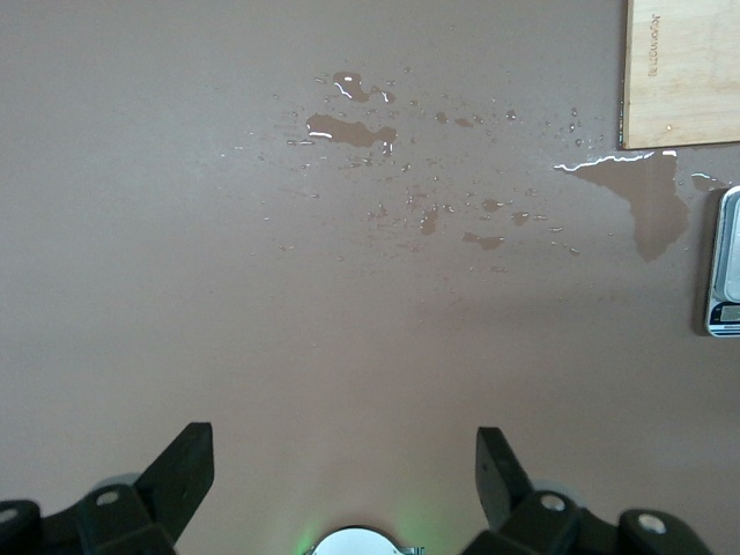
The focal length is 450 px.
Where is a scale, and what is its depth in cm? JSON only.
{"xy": [723, 306], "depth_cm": 59.7}
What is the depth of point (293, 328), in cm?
64.2
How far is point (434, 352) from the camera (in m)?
0.644
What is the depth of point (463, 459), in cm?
67.9
